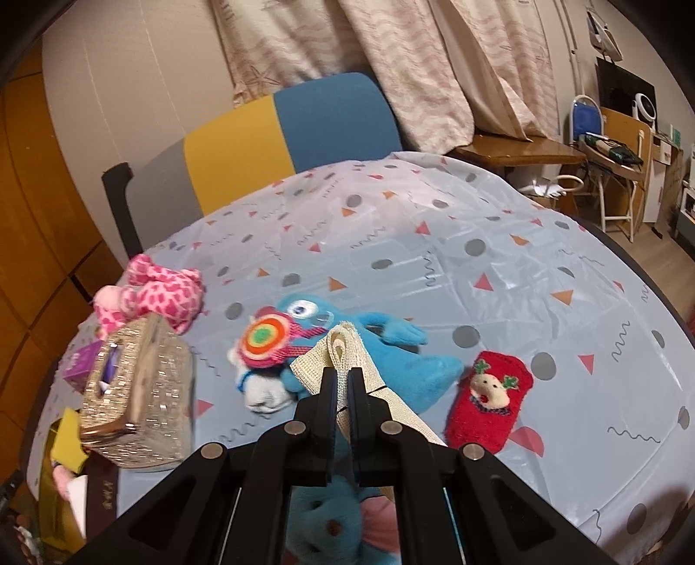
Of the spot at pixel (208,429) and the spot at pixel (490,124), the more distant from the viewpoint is the spot at pixel (490,124).
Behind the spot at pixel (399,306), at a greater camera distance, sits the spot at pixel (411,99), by 37.5 cm.
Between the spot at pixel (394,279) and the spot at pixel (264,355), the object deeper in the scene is the spot at pixel (394,279).
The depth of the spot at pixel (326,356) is 14.1 cm.
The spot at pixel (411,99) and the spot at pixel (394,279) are 76.9 cm apart.
